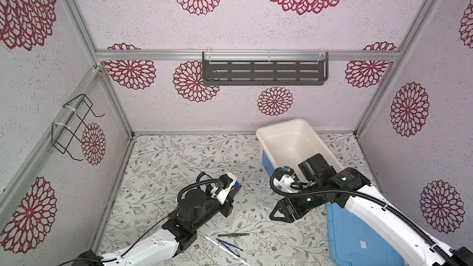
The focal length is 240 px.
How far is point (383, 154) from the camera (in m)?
1.09
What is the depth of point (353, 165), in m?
1.11
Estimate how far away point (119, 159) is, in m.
1.20
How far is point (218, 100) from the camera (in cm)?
114.0
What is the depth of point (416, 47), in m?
0.90
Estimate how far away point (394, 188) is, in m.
1.01
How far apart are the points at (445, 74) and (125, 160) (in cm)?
128.6
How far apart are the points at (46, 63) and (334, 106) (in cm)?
114.1
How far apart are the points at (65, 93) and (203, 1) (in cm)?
55.9
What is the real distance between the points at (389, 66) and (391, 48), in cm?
7.2
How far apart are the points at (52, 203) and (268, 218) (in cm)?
73.5
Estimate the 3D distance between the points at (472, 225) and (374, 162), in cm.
49.9
